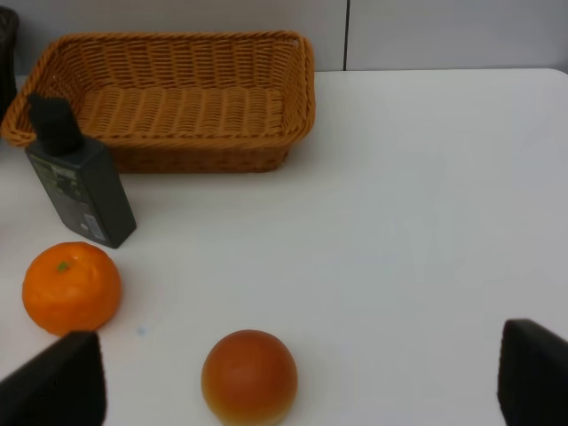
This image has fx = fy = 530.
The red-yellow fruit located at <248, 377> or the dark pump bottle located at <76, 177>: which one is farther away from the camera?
The dark pump bottle
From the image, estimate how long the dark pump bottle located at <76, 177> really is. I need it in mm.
148 mm
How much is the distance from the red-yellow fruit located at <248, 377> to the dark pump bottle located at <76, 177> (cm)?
20.8 cm
